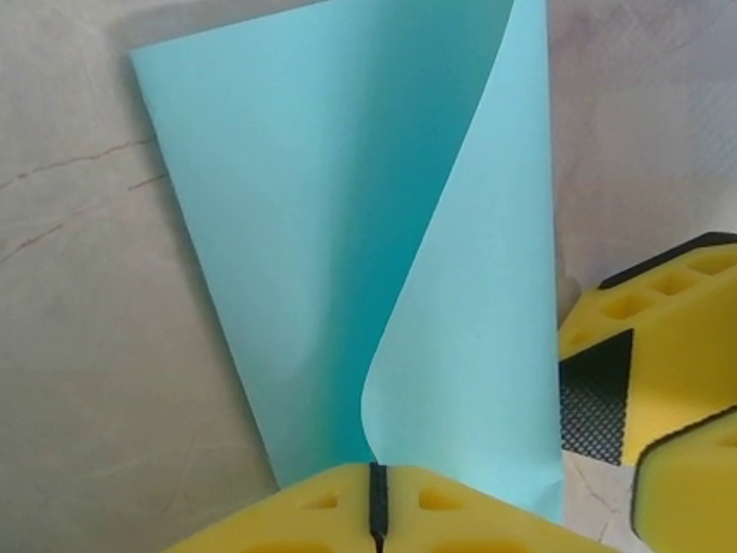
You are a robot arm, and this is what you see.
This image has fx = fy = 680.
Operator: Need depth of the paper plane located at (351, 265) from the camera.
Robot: 10.0 cm
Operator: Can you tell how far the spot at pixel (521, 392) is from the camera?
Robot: 10.8 cm
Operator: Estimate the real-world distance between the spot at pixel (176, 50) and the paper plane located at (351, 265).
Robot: 3.8 cm
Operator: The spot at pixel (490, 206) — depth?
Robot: 10.0 cm
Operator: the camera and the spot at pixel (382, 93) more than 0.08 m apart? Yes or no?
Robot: yes
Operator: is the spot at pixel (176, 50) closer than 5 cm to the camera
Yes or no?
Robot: no
